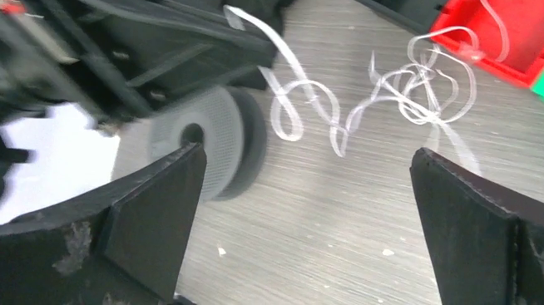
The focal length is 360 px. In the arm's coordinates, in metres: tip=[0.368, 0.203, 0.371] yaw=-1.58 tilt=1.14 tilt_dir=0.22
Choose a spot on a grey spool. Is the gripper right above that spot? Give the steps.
Grey spool: pixel (208, 111)
Where the gripper would land: (434, 176)
Error right in the image ≈ -0.320 m
Error up in the image ≈ 0.102 m
Image right, in the arm's axes = (cos(yaw), sin(yaw)) = (cos(-1.58), sin(-1.58)) = (-0.009, -1.000)
Image up, in the arm's axes = (-sin(yaw), cos(yaw)) = (1.000, -0.009)
Move = error right × image right + error up × image up = -0.320 × (-0.009, -1.000) + 0.102 × (1.000, -0.009) = (0.105, 0.319) m
Target = tip + move = (0.368, 0.203) + (0.105, 0.319) = (0.473, 0.522) m
Distance to move = √(0.105² + 0.319²) = 0.336 m
Lined up (within 0.02 m)? 0.336 ≥ 0.02, so no
